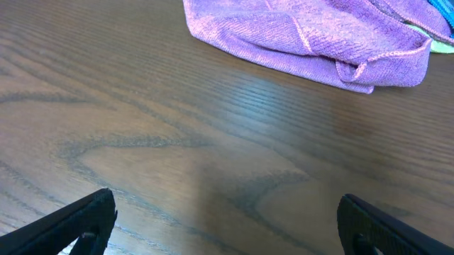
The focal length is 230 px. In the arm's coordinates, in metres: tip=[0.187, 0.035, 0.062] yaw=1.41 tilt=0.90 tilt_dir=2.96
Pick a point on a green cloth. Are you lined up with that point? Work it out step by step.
Green cloth: at (440, 47)
Going straight down, the gripper lands at: (221, 223)
Gap right in the image ≈ 0.224 m
Gap up in the image ≈ 0.171 m
Image right, in the arm's axes = (cos(yaw), sin(yaw)) = (cos(1.41), sin(1.41)) = (0.160, 0.987)
Image up, in the arm's axes = (-sin(yaw), cos(yaw)) = (-0.987, 0.160)
Move = gap right × image right + gap up × image up = 0.224 × (0.160, 0.987) + 0.171 × (-0.987, 0.160) = (-0.133, 0.248) m
Goal = tip + move = (0.187, 0.035) + (-0.133, 0.248) = (0.054, 0.283) m
Distance to move = √((-0.133)² + 0.248²) = 0.281 m
Lined up (within 0.02 m)? 0.281 ≥ 0.02, so no
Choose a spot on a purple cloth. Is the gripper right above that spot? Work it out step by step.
Purple cloth: at (339, 42)
Going straight down, the gripper lands at: (221, 223)
Gap right in the image ≈ 0.094 m
Gap up in the image ≈ 0.137 m
Image right, in the arm's axes = (cos(yaw), sin(yaw)) = (cos(1.41), sin(1.41)) = (0.160, 0.987)
Image up, in the arm's axes = (-sin(yaw), cos(yaw)) = (-0.987, 0.160)
Move = gap right × image right + gap up × image up = 0.094 × (0.160, 0.987) + 0.137 × (-0.987, 0.160) = (-0.120, 0.115) m
Goal = tip + move = (0.187, 0.035) + (-0.120, 0.115) = (0.067, 0.150) m
Distance to move = √((-0.120)² + 0.115²) = 0.166 m
Lined up (within 0.02 m)? 0.166 ≥ 0.02, so no
